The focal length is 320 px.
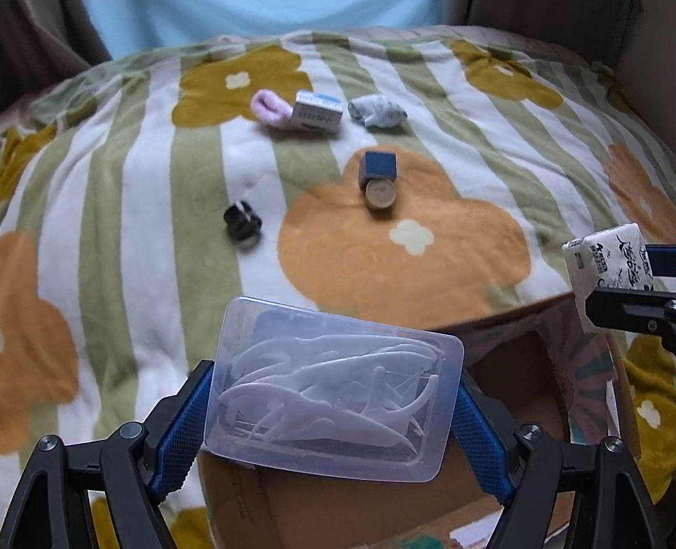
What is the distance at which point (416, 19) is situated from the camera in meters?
0.798

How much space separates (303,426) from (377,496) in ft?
0.611

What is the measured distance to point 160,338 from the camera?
29.6cm

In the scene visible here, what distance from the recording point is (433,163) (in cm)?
40.1

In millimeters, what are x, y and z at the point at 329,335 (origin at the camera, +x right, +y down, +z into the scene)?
(-3, 21, 110)

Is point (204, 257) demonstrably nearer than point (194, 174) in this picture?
Yes

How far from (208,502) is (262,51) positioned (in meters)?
0.688

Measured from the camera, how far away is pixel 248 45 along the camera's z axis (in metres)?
0.529

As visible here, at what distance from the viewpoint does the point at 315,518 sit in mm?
213

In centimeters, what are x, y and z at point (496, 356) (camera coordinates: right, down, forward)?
(15.4, 7.8, 27.9)

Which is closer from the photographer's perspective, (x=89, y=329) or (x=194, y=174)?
(x=89, y=329)

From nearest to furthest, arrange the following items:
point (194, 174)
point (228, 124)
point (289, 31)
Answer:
point (194, 174) < point (228, 124) < point (289, 31)

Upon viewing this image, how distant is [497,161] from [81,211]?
56.3 centimetres

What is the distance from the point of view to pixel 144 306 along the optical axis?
30.0 cm

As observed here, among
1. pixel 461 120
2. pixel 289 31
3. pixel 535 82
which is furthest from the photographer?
pixel 289 31

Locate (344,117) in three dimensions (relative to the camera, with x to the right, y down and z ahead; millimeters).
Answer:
(10, -233, 444)

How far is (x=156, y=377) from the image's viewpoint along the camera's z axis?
0.282 m

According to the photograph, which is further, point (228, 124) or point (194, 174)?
point (228, 124)

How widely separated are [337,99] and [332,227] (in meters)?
0.228

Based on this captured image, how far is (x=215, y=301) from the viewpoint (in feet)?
1.023

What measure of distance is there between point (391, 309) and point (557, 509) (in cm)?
23.4

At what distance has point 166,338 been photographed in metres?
0.297

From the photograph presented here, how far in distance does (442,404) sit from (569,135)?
611 mm
